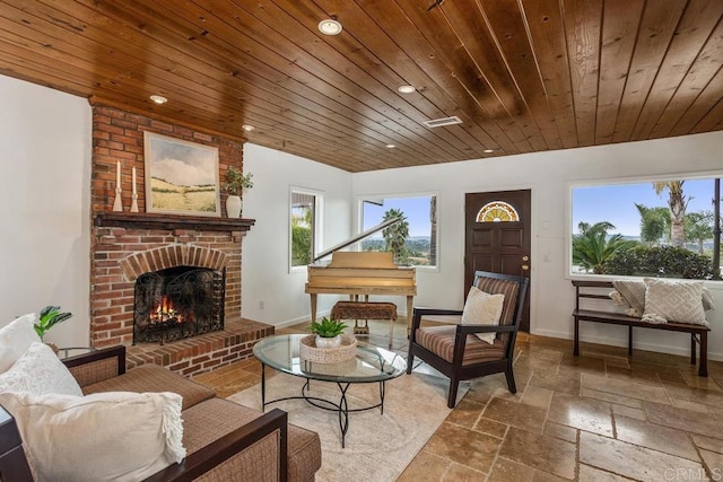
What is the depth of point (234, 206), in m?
4.301
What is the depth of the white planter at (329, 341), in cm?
260.0
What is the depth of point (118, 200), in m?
3.357
